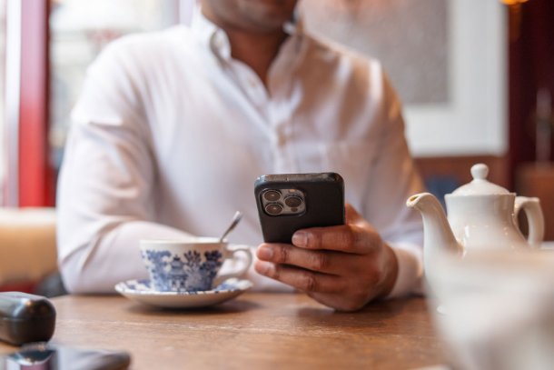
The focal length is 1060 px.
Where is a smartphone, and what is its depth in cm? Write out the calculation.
Pixel: (298, 203)
Edge pixels: (258, 212), (343, 194)
Apparent size = sqrt((343 - 258)^2 + (212 - 194)^2) = 87 px
Physical size ≈ 8.2 cm
Depth = focal length * physical size / apparent size = 1060 * 8.2 / 87 = 99.9 cm
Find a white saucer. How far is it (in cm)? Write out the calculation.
Pixel: (181, 298)
Edge pixels: (117, 291), (252, 284)
Apparent size = sqrt((252 - 117)^2 + (291 - 284)^2) = 135 px
Physical size ≈ 13.8 cm
Depth = focal length * physical size / apparent size = 1060 * 13.8 / 135 = 108.4 cm
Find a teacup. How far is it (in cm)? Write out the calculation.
Pixel: (190, 263)
Edge pixels: (144, 265), (252, 260)
Apparent size = sqrt((252 - 144)^2 + (265 - 260)^2) = 108 px
Physical size ≈ 11.2 cm
Depth = focal length * physical size / apparent size = 1060 * 11.2 / 108 = 109.9 cm
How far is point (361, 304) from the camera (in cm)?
107.9
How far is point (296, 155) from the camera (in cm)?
153.5
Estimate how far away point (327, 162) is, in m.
1.554
